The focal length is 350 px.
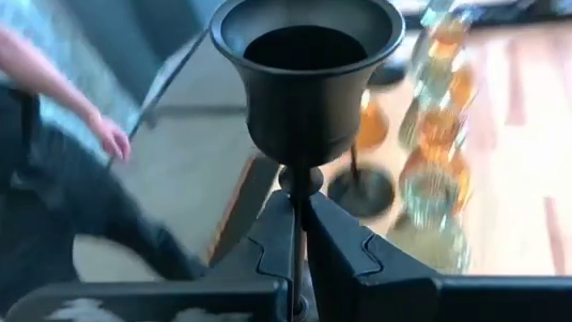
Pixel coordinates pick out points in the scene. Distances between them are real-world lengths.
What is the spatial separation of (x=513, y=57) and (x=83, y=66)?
2376mm

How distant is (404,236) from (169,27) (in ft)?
9.81

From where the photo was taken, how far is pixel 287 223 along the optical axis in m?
0.08

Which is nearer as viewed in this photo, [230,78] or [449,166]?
[449,166]

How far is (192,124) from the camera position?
227.0 cm

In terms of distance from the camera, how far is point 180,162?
2055mm

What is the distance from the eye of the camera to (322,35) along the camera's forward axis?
0.10 meters

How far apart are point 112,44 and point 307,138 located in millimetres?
2744

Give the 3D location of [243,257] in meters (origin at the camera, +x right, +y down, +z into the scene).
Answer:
(-0.008, 0.018, 0.066)

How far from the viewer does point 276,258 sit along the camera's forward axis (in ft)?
0.22

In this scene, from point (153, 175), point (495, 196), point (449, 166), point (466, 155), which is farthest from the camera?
point (153, 175)

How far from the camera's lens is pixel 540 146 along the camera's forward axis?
51.2 centimetres

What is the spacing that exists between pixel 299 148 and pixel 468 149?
20.84 inches

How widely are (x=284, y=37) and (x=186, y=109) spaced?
2435mm

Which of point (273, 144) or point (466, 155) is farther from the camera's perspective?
point (466, 155)

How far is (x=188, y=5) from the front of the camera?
9.795ft

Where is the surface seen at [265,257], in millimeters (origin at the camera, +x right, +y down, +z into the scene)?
(-4, 18, 66)

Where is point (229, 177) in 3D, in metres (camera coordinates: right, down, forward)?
(-0.304, 0.084, 1.856)

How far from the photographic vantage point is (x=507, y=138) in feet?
1.76

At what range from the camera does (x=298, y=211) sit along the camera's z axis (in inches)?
3.73

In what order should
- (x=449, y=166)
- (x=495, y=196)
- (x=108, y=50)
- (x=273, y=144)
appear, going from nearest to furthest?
1. (x=273, y=144)
2. (x=449, y=166)
3. (x=495, y=196)
4. (x=108, y=50)

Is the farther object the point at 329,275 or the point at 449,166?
the point at 449,166

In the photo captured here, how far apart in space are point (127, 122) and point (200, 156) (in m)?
0.87
